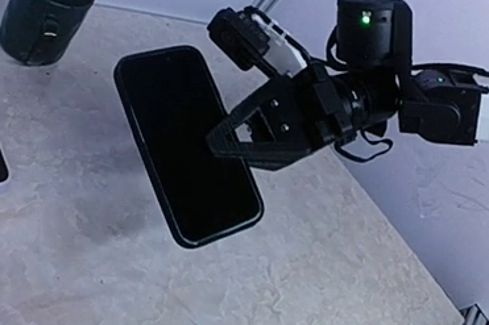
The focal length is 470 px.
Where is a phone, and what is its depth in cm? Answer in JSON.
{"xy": [208, 198], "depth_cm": 33.4}
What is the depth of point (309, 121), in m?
0.361
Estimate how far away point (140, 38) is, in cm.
64.3
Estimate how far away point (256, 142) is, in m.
0.357
